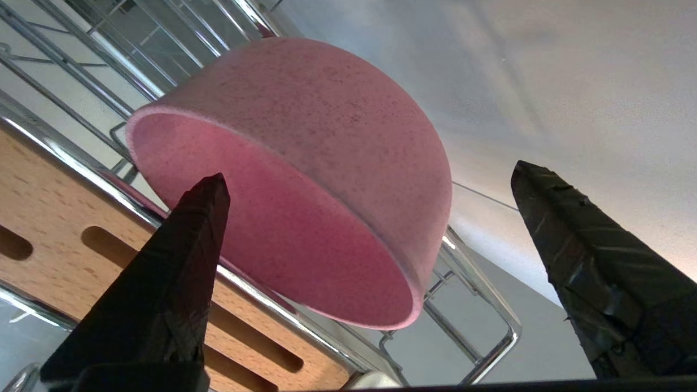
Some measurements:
Q: The spot at pixel 240,299 vs the spot at pixel 69,174, which is nearer the lens?
A) the spot at pixel 69,174 B) the spot at pixel 240,299
A: A
Q: How far back from the lens is the spot at pixel 119,205?
A) 24.9 cm B) 46.2 cm C) 13.4 cm
A: C
Q: How far off is the spot at pixel 55,245 from whoever took this picture?
A) 3.1 cm B) 13.0 cm C) 6.3 cm
A: B
Q: The spot at pixel 35,263 — depth?
A) 12.9 cm B) 32.1 cm C) 20.4 cm
A: A
Q: What's the range from the camera to the spot at pixel 519,280?
A) 51.9 cm B) 158.0 cm C) 109.0 cm D) 75.2 cm
A: D
Q: What's the camera depth reading for the spot at pixel 3,259?
A) 12.6 cm B) 23.9 cm
A: A
Q: What distance separates the spot at pixel 35,263 from the spot at pixel 55,245 (cm)?
A: 0.9 cm
